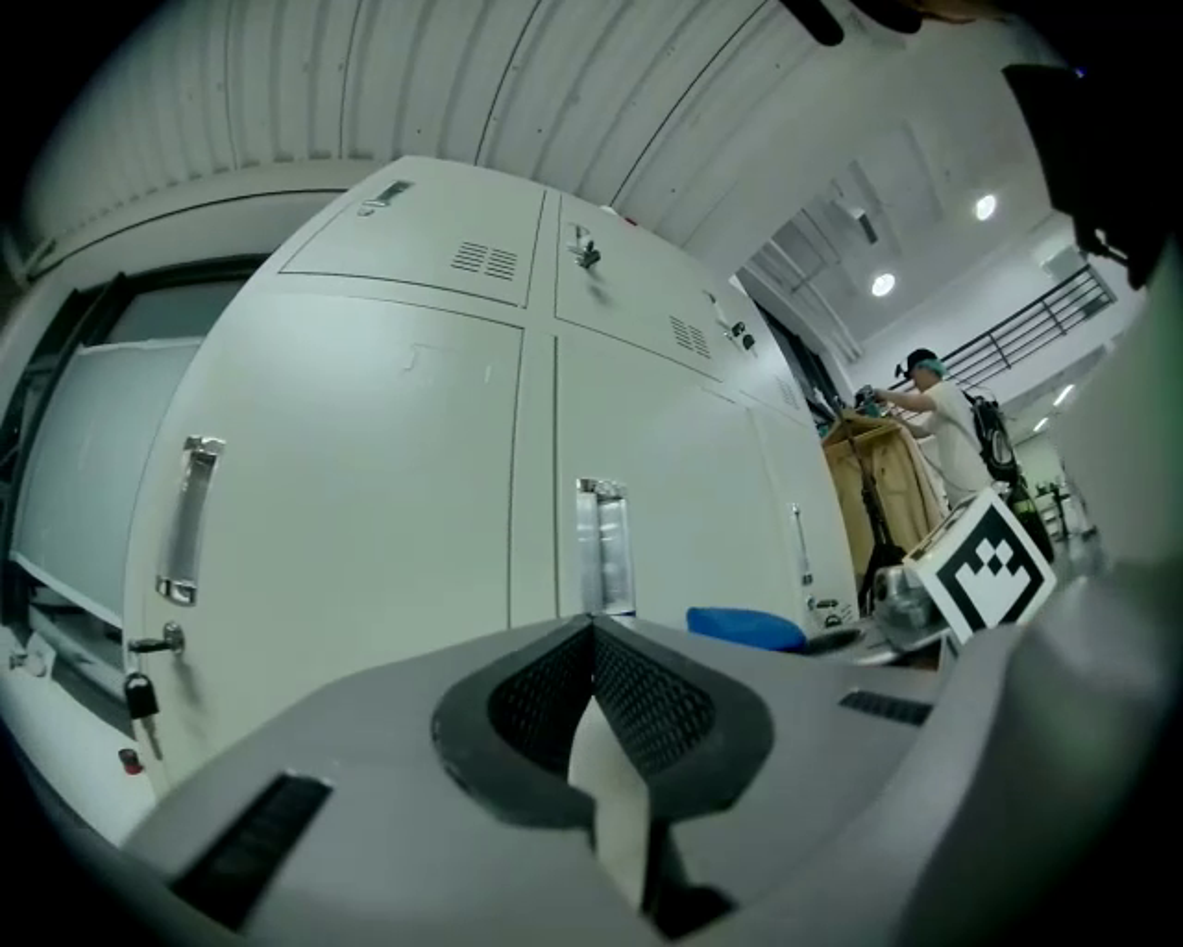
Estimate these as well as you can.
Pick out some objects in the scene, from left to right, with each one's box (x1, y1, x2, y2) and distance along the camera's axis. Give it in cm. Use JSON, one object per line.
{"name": "white metal cabinet", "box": [556, 331, 795, 627], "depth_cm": 27.3}
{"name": "white metal cabinet", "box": [556, 194, 738, 381], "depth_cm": 37.0}
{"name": "blue cloth", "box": [686, 607, 806, 651], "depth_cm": 15.0}
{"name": "white metal cabinet", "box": [754, 409, 858, 620], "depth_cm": 36.5}

